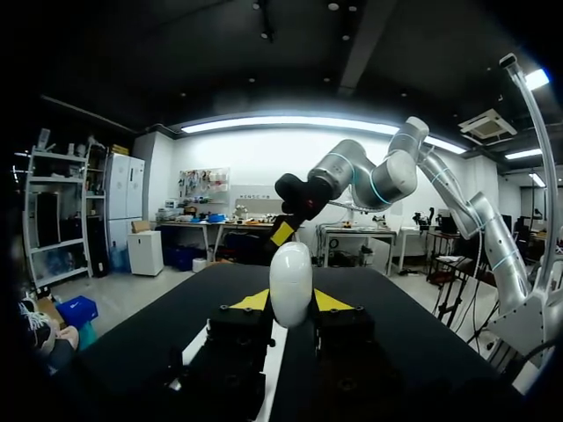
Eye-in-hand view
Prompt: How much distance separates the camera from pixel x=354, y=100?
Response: Relative to the camera, pixel x=354, y=100 sits at a depth of 2.59 metres.

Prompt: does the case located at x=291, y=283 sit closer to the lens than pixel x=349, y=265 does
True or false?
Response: true

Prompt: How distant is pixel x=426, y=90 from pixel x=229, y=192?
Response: The segment joining pixel x=229, y=192 and pixel x=426, y=90 has a length of 4.20 metres.

